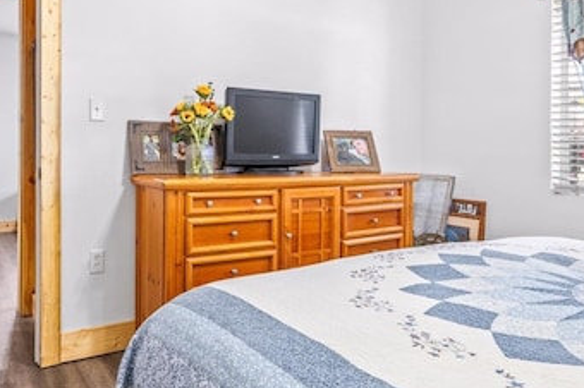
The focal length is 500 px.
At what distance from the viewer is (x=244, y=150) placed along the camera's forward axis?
287cm

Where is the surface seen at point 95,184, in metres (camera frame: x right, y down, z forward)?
(-1.03, -0.05, 2.53)

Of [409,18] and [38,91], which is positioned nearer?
[38,91]

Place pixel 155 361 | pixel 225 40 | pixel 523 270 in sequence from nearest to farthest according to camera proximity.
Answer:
pixel 155 361, pixel 523 270, pixel 225 40

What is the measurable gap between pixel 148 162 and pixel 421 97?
2.27 m

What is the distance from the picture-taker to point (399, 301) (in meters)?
1.22

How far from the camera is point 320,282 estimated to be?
1354mm

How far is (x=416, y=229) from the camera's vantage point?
12.4 feet

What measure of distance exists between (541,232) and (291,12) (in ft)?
6.81

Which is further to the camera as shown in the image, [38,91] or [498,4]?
[498,4]

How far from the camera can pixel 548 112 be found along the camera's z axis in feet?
10.5

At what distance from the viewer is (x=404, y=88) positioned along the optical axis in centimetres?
384

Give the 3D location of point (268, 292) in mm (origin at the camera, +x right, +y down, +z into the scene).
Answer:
(-62, 236, 1244)

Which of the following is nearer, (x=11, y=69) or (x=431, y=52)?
(x=431, y=52)

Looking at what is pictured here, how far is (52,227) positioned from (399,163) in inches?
98.2

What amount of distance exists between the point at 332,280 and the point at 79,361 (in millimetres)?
1749

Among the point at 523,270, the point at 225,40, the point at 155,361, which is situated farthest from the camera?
the point at 225,40

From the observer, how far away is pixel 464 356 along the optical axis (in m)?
0.93

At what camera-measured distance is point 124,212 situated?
2.63 metres

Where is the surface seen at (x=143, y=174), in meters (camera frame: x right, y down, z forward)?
(-0.80, -0.11, 2.60)

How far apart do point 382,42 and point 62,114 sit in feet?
7.66

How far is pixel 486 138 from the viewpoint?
354 centimetres

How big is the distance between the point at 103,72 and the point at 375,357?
7.06 feet
